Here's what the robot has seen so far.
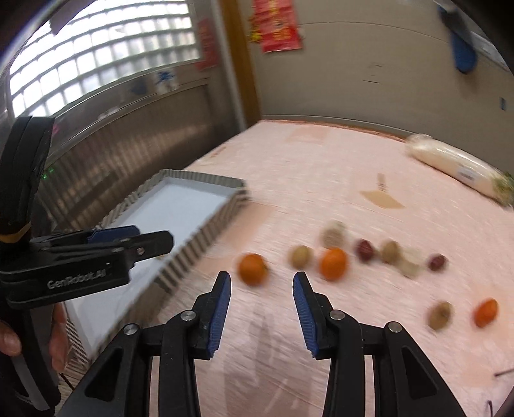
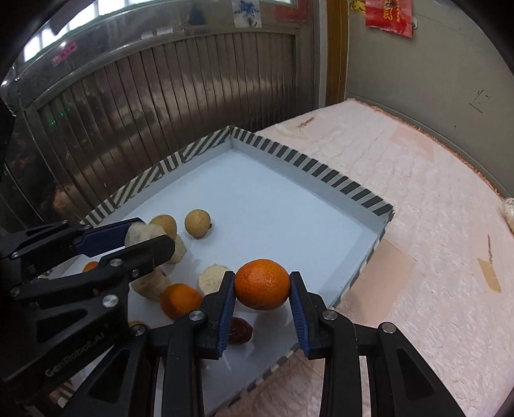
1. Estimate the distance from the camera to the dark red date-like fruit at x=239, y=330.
4.4 inches
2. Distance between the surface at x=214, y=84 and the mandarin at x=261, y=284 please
15.9 inches
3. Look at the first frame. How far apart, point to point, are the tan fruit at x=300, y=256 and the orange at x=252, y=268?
2.0 inches
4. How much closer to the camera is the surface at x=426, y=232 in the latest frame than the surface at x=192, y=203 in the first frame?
6.4 inches
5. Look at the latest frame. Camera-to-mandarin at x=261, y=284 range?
4.1 inches
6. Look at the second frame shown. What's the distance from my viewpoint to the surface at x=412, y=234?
6.4 inches
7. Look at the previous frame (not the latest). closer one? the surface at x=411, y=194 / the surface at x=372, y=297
The surface at x=372, y=297
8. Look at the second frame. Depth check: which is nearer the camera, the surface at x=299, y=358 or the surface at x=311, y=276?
The surface at x=299, y=358
